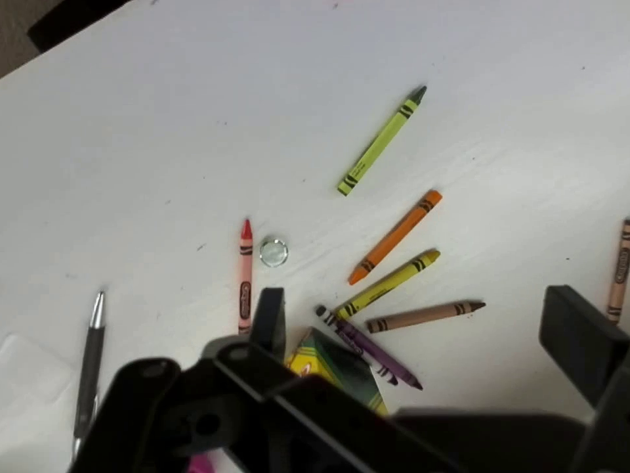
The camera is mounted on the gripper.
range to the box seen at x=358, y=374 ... 13.8in
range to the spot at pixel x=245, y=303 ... 13.6in
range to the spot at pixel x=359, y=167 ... 12.9in
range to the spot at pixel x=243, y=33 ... 12.1in
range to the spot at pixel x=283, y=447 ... 3.8in
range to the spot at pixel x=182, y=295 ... 13.6in
